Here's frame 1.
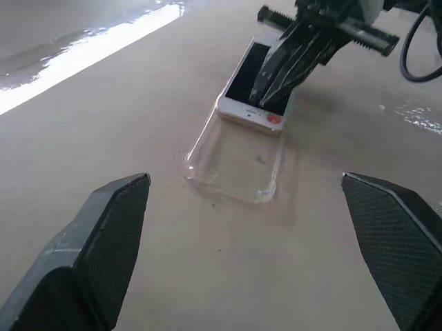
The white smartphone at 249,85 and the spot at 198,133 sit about 69 millimetres from each other.
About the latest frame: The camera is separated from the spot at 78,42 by 247 millimetres.
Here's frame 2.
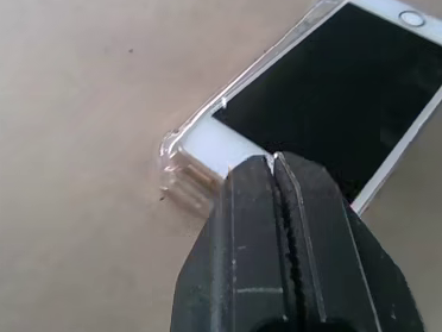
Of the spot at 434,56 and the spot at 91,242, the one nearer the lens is the spot at 91,242.
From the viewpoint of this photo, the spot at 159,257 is 120 millimetres away.
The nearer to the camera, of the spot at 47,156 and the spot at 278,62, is the spot at 47,156.
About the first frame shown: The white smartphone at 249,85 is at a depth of 229 millimetres.
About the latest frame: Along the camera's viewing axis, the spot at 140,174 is 133 millimetres out.
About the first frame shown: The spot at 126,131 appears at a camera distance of 182 millimetres.
